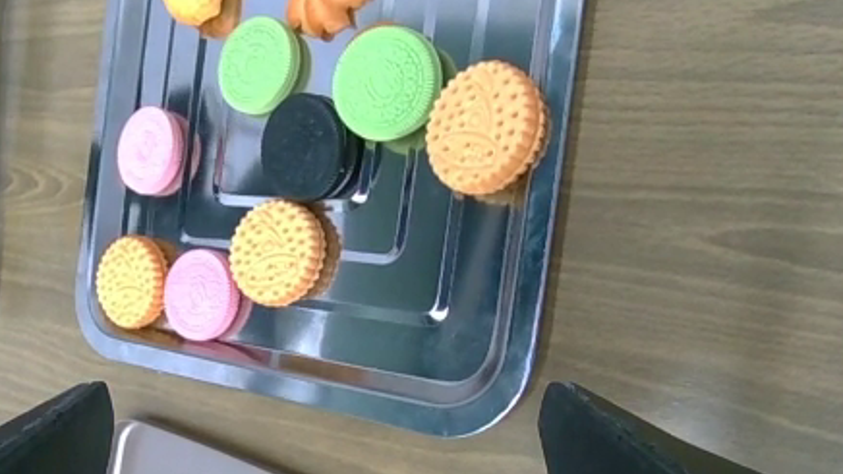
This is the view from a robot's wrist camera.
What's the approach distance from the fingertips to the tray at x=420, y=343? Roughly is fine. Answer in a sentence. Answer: Measured along the approach axis, the fingertips are short of the tray at x=420, y=343 by 11 centimeters.
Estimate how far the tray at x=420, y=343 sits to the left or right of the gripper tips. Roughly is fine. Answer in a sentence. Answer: The arm's lateral step to align the jaws with the tray at x=420, y=343 is 4 centimeters right.
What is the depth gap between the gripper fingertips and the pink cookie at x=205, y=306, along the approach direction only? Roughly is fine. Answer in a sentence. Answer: Moving straight along its axis, the tool tip reaches the level of the pink cookie at x=205, y=306 after 16 centimeters.
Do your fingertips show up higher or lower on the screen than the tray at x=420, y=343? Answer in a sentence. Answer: In the picture, the fingertips appear lower than the tray at x=420, y=343.
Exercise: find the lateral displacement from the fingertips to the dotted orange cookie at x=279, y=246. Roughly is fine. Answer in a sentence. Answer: Measured sideways from the fingers, the position of the dotted orange cookie at x=279, y=246 is 2 centimeters left.
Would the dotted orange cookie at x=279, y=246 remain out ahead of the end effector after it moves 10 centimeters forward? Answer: Yes.
